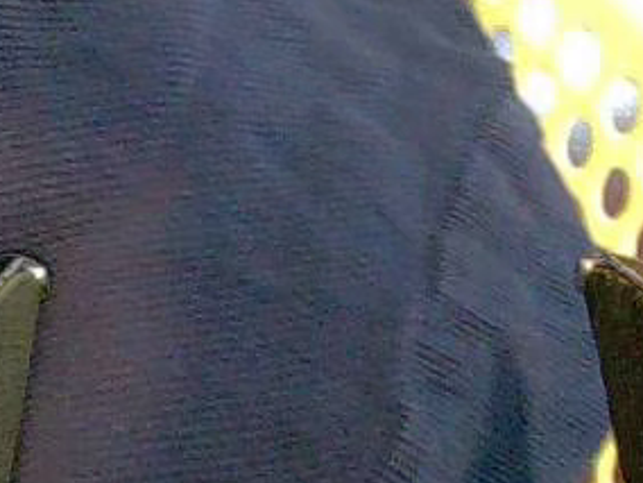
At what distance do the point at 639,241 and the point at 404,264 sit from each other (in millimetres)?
65

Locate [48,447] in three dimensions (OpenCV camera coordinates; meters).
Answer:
(-0.029, 0.022, 0.098)

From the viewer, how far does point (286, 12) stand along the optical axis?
0.137m

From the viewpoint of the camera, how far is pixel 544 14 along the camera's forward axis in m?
0.174

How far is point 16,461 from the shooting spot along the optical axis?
9.8 cm

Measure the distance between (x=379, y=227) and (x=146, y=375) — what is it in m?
0.039

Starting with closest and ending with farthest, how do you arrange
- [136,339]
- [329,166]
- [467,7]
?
[136,339] → [329,166] → [467,7]

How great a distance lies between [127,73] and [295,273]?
3.3cm

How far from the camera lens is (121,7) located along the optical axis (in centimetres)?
11.8

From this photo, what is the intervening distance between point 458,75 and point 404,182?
0.087ft

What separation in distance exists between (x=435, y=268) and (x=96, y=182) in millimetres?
47

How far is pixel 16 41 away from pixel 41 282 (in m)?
0.029

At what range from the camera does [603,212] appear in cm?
17.3

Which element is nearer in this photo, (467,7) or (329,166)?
(329,166)

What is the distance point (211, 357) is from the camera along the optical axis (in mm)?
106

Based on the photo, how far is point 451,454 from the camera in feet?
0.386

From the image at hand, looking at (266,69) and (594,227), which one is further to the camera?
(594,227)

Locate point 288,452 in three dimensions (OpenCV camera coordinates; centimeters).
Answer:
(-0.4, 2.3, 10.6)

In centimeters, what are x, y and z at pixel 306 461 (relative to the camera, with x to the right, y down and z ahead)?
(-0.2, 2.5, 10.6)

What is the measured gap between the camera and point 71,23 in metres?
0.114

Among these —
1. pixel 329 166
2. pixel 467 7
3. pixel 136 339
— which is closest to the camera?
pixel 136 339

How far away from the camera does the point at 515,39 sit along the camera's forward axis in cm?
17.7
